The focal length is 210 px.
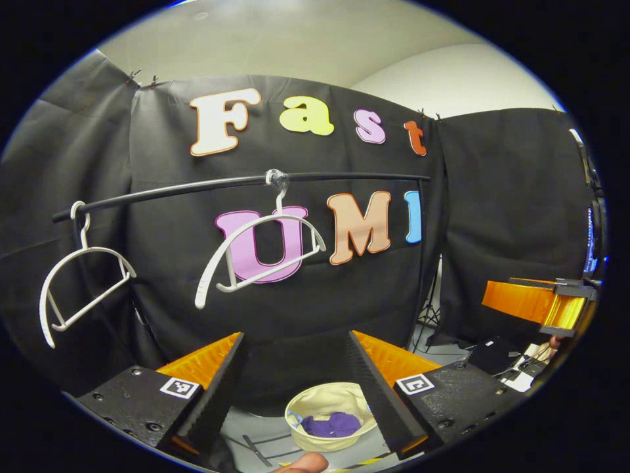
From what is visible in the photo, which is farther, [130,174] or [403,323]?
[403,323]

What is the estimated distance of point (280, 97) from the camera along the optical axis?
0.666 meters

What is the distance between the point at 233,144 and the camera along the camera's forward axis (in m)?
0.613

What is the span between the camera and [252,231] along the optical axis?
2.167ft

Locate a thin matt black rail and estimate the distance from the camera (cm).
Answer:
[242,182], 30.3 cm

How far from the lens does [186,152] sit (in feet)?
1.817

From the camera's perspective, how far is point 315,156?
0.724 metres

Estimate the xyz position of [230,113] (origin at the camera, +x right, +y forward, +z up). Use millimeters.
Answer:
(-293, 594, 509)

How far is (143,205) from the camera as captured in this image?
49.8 centimetres

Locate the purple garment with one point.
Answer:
[331,426]

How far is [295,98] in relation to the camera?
0.688 m

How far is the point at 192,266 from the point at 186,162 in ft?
1.282

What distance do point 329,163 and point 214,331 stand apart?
806 millimetres

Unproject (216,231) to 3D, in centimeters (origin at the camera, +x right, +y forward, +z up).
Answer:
(-30.9, 60.7, 1.8)

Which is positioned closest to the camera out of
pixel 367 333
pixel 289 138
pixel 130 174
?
pixel 130 174

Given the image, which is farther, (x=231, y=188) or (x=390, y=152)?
(x=390, y=152)

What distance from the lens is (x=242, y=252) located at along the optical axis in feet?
2.130

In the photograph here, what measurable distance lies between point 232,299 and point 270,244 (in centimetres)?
24.8

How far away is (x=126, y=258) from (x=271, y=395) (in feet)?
2.882
